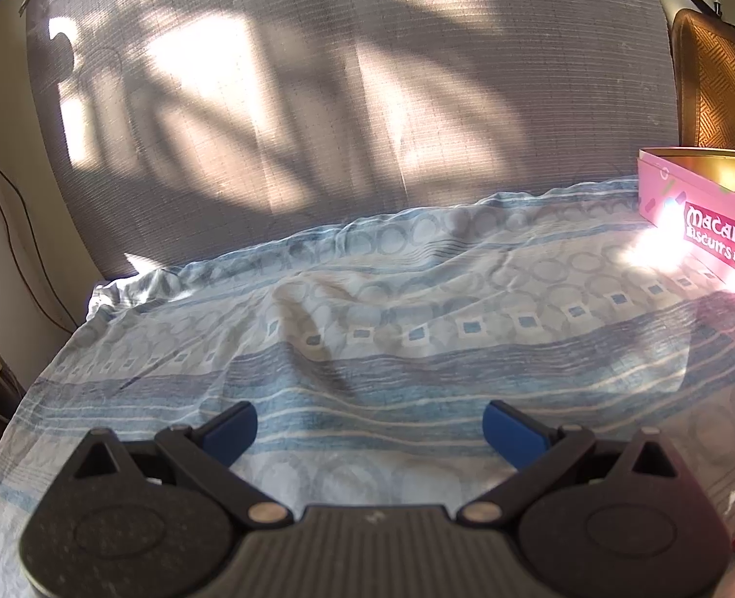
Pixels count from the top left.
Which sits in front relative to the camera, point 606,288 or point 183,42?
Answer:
point 606,288
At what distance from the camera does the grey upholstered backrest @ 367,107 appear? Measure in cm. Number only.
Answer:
31.5
